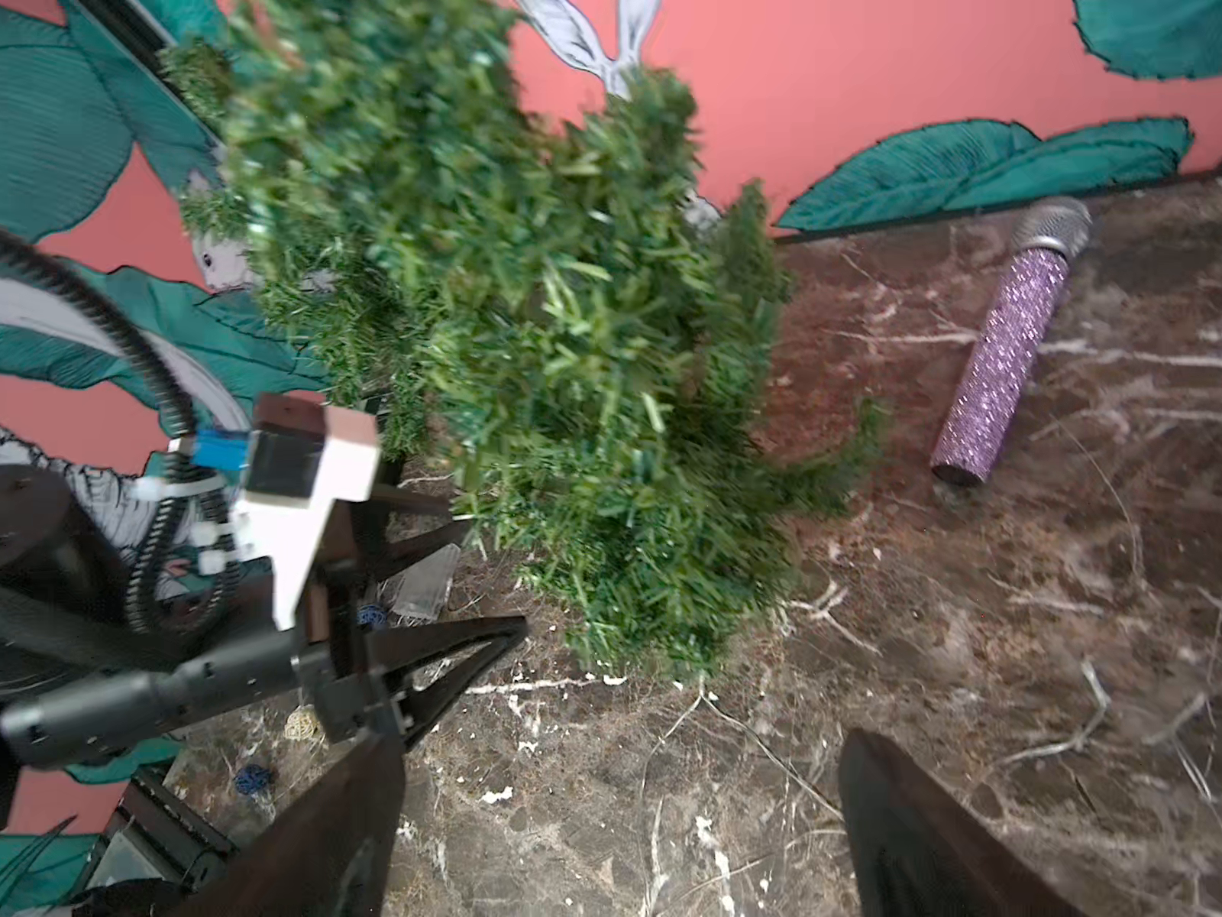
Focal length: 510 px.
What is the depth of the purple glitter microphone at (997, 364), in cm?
38.7
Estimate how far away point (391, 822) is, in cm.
9.1
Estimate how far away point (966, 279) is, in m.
0.460
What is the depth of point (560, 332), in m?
0.174
